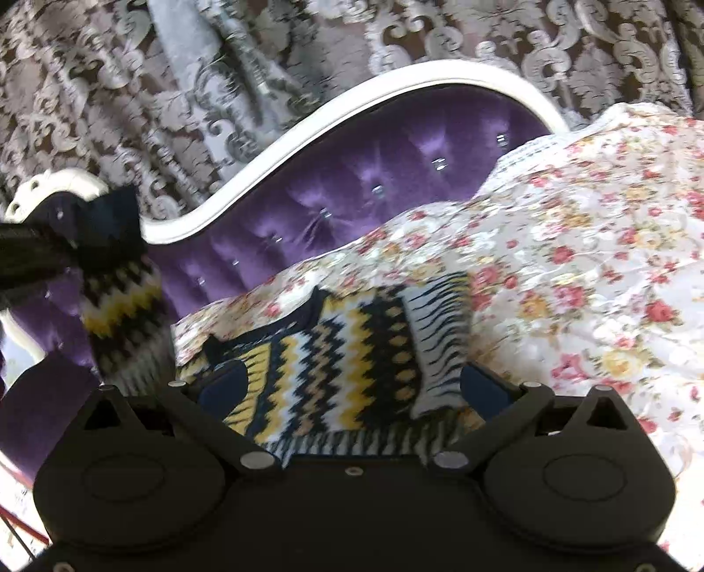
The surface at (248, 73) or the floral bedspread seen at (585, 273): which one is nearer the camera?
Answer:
floral bedspread seen at (585, 273)
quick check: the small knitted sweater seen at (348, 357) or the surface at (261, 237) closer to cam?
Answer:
small knitted sweater seen at (348, 357)
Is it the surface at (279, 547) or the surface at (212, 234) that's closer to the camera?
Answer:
surface at (279, 547)
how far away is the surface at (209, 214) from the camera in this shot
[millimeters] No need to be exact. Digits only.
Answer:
537
